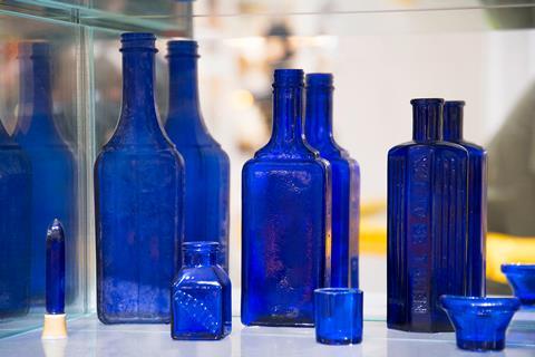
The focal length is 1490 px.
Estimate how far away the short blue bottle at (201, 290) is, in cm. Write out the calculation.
Opposite edges: (201, 241), (201, 340)
Real size: about 7.1 cm
Size in pixels = 340 - 241 = 99 px
Depth = focal length * real size / size in pixels = 1490 * 7.1 / 99 = 106.9 cm
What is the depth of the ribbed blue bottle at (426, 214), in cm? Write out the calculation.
Opposite edges: (426, 97), (426, 332)
Real size: about 17.1 cm
Size in pixels = 332 - 97 = 235 px
Depth = focal length * real size / size in pixels = 1490 * 17.1 / 235 = 108.4 cm
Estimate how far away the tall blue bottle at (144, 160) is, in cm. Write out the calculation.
Opposite edges: (138, 32), (138, 322)
Real size: about 22.3 cm
Size in pixels = 322 - 32 = 290 px
Depth = focal length * real size / size in pixels = 1490 * 22.3 / 290 = 114.6 cm
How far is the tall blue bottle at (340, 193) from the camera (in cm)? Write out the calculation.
Opposite edges: (319, 73), (355, 287)
Real size: about 17.0 cm
Size in pixels = sqrt((355 - 319)^2 + (287 - 73)^2) = 217 px
Depth = focal length * real size / size in pixels = 1490 * 17.0 / 217 = 116.7 cm
